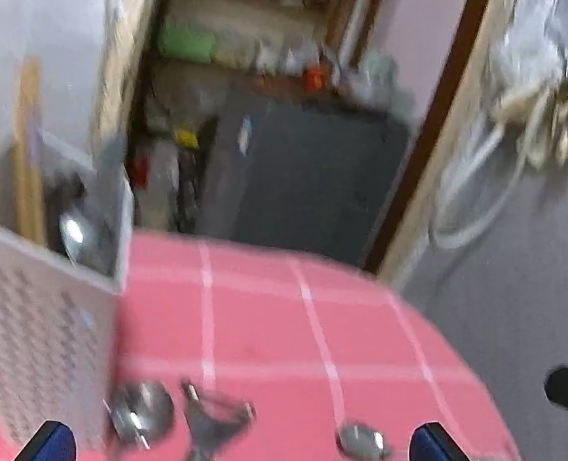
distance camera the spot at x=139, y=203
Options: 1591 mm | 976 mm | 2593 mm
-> 1591 mm
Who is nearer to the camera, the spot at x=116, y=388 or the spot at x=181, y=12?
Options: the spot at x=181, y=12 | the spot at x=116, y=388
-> the spot at x=116, y=388
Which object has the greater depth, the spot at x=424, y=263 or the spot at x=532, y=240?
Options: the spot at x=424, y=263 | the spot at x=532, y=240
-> the spot at x=424, y=263
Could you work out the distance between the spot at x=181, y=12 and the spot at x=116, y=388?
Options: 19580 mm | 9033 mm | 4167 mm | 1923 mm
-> 1923 mm
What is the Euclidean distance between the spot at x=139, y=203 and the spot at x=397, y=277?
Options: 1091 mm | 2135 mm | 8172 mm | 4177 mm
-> 1091 mm
